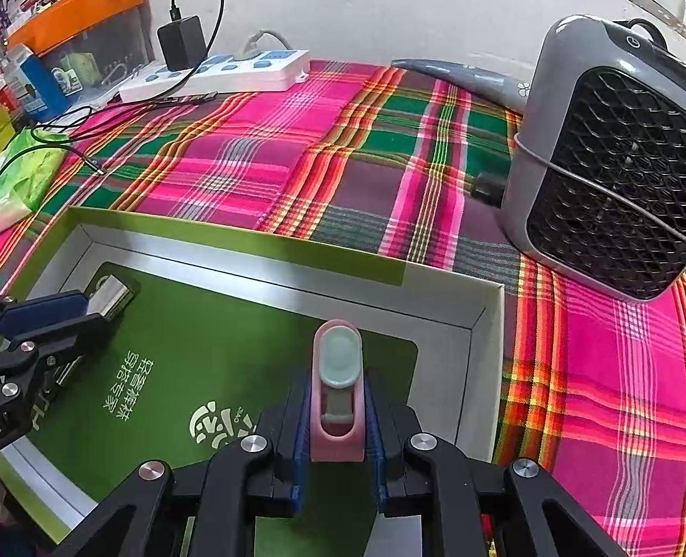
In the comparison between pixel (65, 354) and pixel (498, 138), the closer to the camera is pixel (65, 354).
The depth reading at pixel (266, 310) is 14.7 centimeters.
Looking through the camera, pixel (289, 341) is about 13.8 centimeters away.
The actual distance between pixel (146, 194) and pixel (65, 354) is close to 13.8 centimeters.
